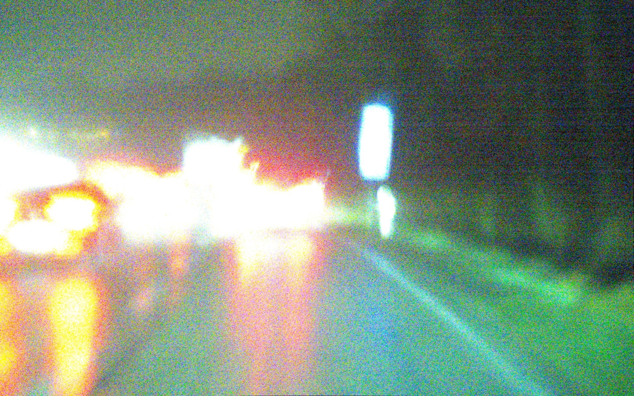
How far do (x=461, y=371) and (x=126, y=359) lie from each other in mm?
2719

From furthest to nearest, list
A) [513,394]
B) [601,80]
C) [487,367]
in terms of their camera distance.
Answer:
[601,80] > [487,367] > [513,394]

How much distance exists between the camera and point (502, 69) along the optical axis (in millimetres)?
36557

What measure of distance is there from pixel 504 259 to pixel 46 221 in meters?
7.31

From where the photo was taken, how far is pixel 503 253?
2091 centimetres

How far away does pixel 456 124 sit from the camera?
3277cm

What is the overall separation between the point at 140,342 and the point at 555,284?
6.72 metres

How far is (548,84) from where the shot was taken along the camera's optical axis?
3615 cm

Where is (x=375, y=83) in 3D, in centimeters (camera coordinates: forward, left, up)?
(3294, -176, 319)

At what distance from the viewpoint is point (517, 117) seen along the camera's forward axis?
118 ft

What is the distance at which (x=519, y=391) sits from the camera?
7.96m

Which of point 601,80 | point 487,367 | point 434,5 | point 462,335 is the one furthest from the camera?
point 434,5

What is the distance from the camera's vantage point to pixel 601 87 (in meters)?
27.6

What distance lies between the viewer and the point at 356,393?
7.68 meters

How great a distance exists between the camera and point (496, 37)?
3639 cm

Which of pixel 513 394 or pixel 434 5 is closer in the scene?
pixel 513 394

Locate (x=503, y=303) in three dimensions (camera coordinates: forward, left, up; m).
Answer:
(12.72, -2.11, -1.22)

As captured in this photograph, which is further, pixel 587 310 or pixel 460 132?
pixel 460 132

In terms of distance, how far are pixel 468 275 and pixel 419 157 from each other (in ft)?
53.8

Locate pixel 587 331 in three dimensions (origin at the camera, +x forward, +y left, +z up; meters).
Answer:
(10.39, -2.50, -1.25)

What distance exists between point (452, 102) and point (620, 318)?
21856 millimetres

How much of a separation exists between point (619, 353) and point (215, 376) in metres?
3.40
